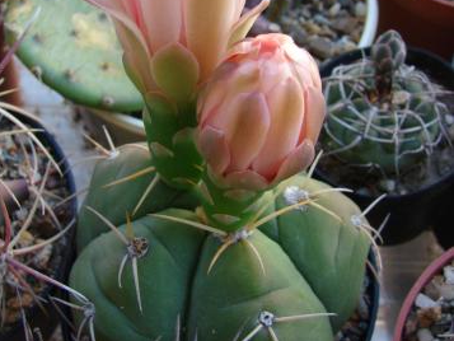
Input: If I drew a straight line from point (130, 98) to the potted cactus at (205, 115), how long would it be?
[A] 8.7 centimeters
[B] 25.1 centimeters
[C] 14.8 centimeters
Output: C
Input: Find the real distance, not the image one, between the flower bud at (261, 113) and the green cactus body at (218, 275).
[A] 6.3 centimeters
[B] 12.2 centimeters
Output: A
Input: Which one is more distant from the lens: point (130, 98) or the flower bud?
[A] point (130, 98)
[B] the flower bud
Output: A
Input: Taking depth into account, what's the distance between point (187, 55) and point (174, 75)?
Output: 0.7 centimeters
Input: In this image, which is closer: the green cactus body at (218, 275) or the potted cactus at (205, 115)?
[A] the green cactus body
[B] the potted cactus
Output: B
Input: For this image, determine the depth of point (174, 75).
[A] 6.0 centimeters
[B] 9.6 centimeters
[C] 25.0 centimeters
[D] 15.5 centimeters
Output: C
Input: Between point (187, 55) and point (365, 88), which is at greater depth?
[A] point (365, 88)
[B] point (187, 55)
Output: A
